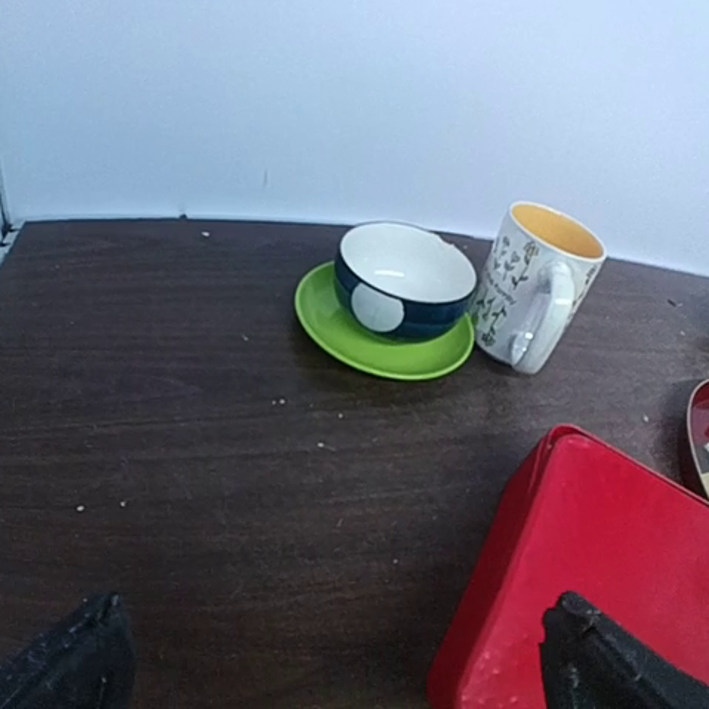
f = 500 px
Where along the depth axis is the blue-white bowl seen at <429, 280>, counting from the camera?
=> 40.8 cm
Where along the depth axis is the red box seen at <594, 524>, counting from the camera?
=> 22.7 cm
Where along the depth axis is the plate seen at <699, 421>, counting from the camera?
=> 40.5 cm
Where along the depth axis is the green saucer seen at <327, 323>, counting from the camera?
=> 39.5 cm
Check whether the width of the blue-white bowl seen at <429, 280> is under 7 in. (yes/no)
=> Yes
